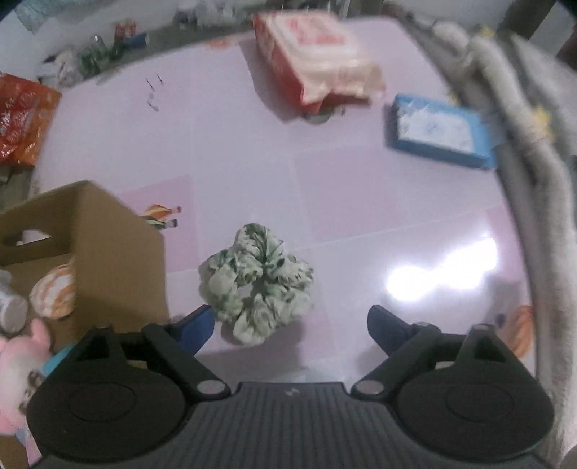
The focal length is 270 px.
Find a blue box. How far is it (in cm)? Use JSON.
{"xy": [440, 131], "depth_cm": 23.4}
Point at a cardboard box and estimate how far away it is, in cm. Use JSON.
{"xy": [108, 231], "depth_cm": 13.9}
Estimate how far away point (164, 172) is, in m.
0.246
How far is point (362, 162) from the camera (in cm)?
25.3
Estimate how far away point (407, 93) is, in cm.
28.0
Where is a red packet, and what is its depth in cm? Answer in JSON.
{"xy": [317, 61], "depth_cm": 22.9}
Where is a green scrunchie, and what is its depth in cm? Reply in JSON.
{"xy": [256, 285], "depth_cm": 19.3}
